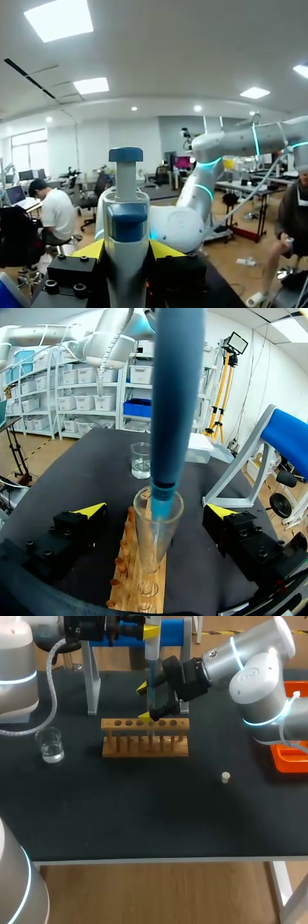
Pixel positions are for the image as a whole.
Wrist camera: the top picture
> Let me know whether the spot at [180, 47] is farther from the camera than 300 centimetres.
no
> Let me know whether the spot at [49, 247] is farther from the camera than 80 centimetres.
yes
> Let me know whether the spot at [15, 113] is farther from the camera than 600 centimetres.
no
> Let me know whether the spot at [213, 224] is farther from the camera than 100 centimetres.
yes
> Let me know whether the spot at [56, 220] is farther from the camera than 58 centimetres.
yes
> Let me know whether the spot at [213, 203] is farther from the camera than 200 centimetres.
yes
